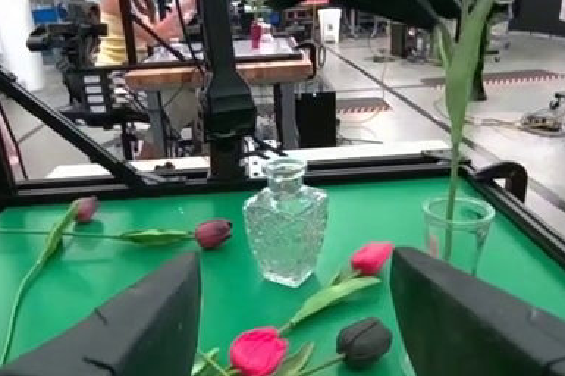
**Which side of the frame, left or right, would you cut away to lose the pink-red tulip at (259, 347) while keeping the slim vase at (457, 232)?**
left

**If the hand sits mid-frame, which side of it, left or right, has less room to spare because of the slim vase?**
right

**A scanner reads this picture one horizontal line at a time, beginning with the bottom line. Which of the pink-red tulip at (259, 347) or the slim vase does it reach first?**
the pink-red tulip

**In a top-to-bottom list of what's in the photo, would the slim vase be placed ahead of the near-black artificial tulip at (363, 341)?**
yes

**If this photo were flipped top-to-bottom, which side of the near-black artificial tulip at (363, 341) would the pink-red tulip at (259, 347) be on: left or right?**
left

